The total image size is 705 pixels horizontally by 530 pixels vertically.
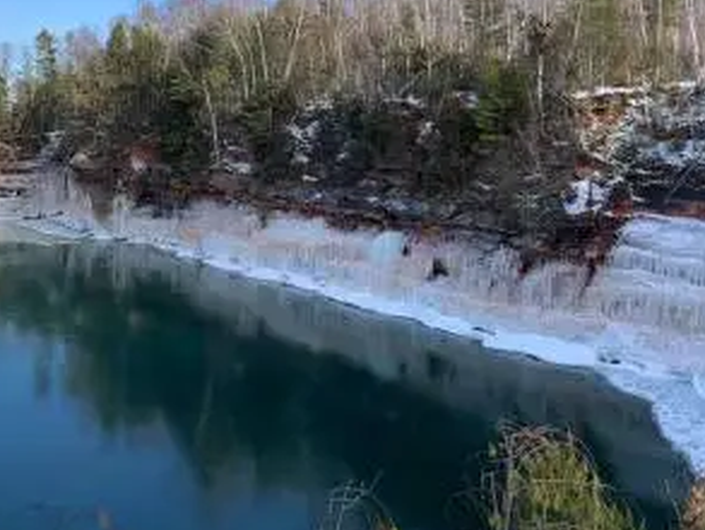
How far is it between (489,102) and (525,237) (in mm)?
3639

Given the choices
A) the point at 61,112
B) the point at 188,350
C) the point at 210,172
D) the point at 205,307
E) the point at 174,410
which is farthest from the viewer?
the point at 61,112

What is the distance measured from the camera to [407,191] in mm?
27404

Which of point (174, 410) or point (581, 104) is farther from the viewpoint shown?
point (581, 104)

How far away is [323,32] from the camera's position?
39.8m

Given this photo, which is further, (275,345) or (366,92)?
(366,92)

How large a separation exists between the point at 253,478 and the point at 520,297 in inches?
436

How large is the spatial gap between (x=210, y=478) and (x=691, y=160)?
40.9 feet

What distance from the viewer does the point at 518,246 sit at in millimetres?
24065

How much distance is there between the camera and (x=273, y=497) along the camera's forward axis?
533 inches

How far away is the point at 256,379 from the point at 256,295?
339 inches

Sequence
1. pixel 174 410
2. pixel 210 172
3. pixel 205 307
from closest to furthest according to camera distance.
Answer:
pixel 174 410 < pixel 205 307 < pixel 210 172

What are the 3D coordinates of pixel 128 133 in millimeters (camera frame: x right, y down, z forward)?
(-9572, -5593, 39981)

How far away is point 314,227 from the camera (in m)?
30.6

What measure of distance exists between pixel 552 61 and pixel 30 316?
15.5 metres

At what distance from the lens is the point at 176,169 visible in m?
37.3

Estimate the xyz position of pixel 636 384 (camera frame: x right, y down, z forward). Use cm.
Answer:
(525, 217, 1898)

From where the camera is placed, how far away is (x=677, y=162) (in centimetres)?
2120

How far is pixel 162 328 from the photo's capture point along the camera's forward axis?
24.2 m

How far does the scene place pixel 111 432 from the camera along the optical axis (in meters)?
16.0

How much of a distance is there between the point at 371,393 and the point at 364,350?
3.26 m

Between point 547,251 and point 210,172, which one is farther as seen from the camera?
point 210,172

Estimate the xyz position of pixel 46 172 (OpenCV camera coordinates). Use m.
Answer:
(-15.54, -4.70, 47.43)
